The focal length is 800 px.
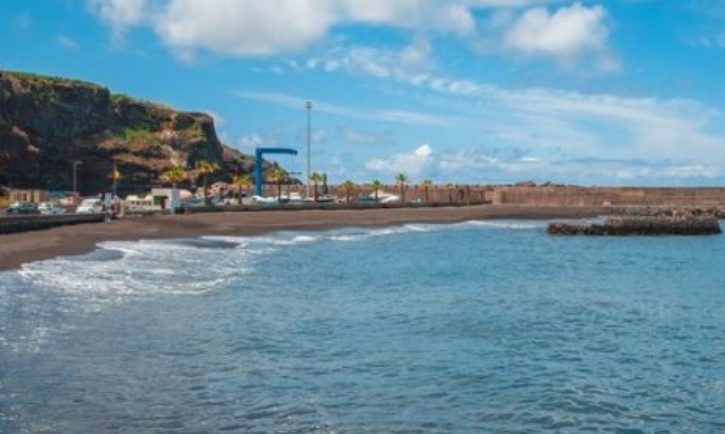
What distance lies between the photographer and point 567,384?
53.3 ft

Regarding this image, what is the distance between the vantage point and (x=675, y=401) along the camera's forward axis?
49.7 feet

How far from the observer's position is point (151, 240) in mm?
61765

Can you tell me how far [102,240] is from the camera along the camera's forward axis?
188ft

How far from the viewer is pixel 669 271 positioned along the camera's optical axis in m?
43.8

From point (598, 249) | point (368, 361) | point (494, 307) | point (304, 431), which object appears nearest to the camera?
point (304, 431)

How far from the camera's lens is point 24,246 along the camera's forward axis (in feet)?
152

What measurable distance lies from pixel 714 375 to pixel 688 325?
7.82 m

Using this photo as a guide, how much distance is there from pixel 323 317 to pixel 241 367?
793 centimetres

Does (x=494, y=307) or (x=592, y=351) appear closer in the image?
(x=592, y=351)

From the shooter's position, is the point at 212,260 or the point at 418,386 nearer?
the point at 418,386

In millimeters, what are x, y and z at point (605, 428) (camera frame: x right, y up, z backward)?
(3935, -3427, -13111)

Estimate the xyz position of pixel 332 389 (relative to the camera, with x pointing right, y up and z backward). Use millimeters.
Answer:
(-575, -3299, -15359)

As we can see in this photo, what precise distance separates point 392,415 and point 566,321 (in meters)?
13.1

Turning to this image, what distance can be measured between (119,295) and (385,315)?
1010 centimetres

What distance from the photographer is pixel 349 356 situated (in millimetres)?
18834

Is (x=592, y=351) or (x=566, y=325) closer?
(x=592, y=351)

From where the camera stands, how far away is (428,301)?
29659 millimetres

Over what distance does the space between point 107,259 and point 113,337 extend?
25.4 meters

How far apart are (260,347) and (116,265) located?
77.0 feet

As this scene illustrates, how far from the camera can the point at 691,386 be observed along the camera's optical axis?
16531 millimetres

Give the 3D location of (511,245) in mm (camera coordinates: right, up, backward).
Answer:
(11948, -2254, -64464)

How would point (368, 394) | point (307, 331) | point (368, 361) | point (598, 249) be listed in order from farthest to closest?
point (598, 249), point (307, 331), point (368, 361), point (368, 394)
